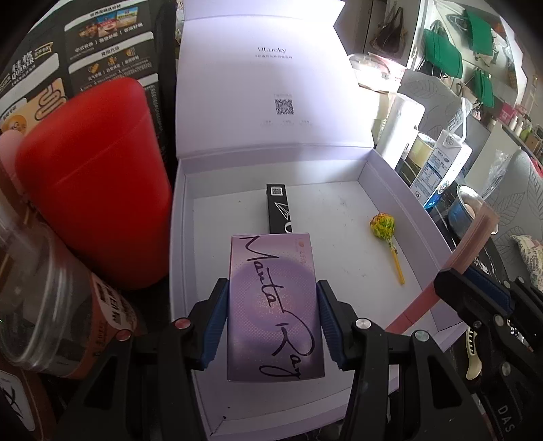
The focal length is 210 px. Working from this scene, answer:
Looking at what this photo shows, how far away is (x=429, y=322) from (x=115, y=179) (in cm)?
27.7

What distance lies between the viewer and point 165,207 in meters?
0.137

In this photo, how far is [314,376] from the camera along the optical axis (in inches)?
3.41

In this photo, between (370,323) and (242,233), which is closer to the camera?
(370,323)

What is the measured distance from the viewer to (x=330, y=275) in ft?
0.584

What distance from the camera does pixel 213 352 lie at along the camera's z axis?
76 millimetres

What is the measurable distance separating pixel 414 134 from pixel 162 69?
39.7 centimetres

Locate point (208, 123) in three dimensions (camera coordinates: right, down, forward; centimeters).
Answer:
(-6.1, -10.3, 17.7)

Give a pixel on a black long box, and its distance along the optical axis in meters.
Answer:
[278,210], 0.184 meters

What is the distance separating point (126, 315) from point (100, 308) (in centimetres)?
3.3

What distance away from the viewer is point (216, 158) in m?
0.188

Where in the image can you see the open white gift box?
(183, 216)

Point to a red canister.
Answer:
[92, 176]

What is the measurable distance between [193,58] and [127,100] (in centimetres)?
15.5

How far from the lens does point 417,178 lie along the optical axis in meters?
0.238

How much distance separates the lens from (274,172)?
0.721 ft

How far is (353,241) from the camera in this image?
0.663ft

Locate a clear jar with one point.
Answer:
(44, 305)

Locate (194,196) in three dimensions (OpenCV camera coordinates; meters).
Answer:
(-0.082, -0.037, 0.215)

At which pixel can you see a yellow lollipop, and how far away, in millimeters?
(384, 225), 191 millimeters

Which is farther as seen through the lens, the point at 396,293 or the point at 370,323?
the point at 396,293

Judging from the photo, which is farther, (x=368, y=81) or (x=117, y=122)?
(x=368, y=81)
